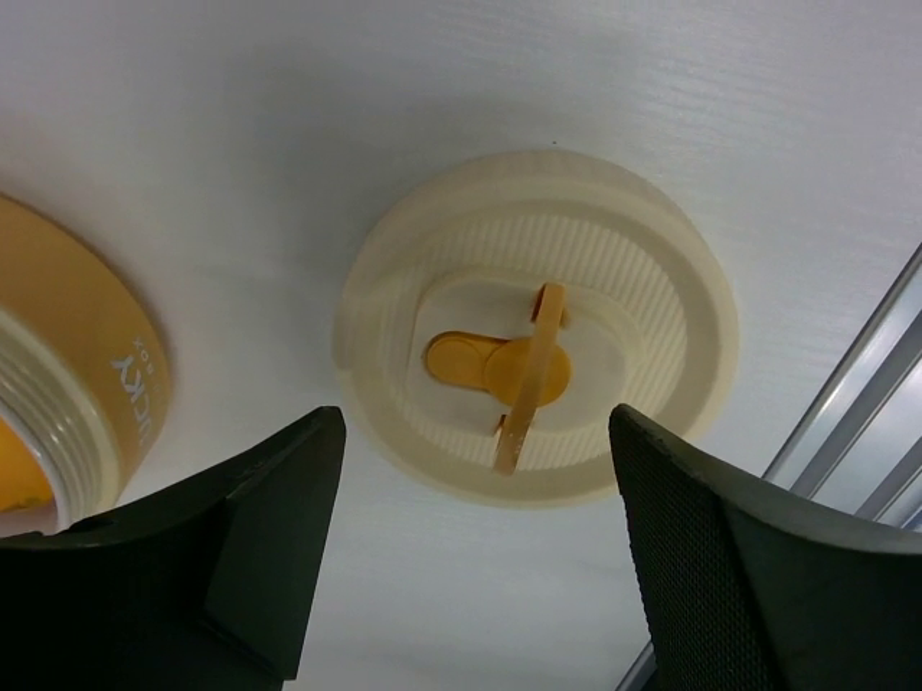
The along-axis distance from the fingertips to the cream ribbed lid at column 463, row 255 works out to 3 centimeters.
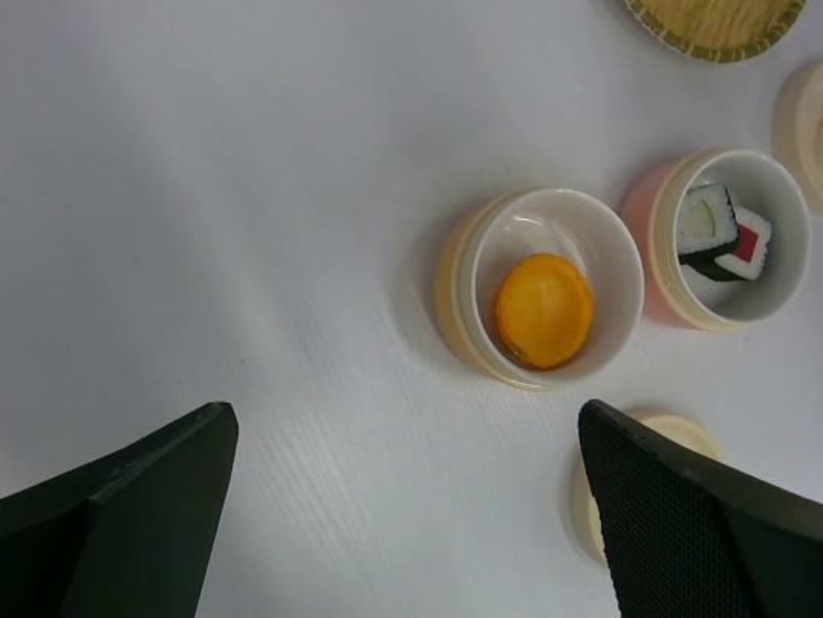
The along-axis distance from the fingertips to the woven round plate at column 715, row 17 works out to 35 centimeters.
